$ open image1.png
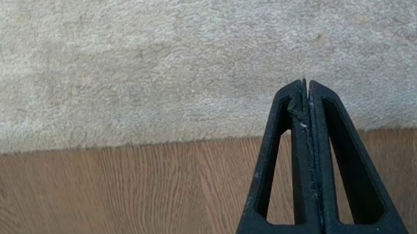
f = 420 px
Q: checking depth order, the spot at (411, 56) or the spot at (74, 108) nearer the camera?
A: The spot at (411, 56), by the look of it.
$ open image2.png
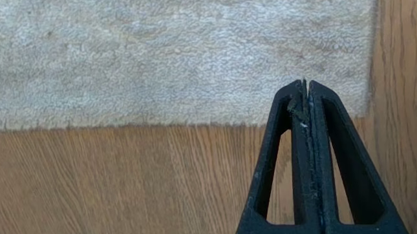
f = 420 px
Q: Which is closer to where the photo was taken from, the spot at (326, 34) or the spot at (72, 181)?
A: The spot at (326, 34).
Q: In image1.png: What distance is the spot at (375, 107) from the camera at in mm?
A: Estimated at 445 mm.
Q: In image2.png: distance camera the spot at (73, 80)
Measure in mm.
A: 495 mm, roughly.
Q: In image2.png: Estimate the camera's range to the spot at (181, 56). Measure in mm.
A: 458 mm.
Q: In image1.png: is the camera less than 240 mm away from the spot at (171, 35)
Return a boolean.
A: false
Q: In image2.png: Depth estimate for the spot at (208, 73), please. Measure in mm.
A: 457 mm or so.
